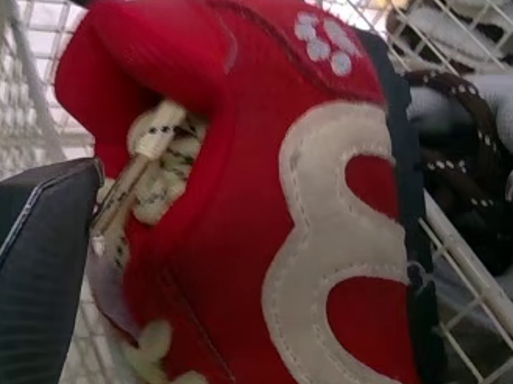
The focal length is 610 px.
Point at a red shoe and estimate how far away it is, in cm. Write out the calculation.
Position in the image: (292, 364)
Opposite edges: (129, 253), (396, 204)
Apparent span = sqrt((396 - 129)**2 + (253 - 204)**2) = 271 px
Physical span ~ 4.7 cm
Distance from the camera = focal length * physical span / apparent span = 610 * 4.7 / 271 = 10.6 cm
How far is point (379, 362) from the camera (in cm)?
10.4
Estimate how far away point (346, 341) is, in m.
0.103
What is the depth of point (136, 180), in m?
0.112
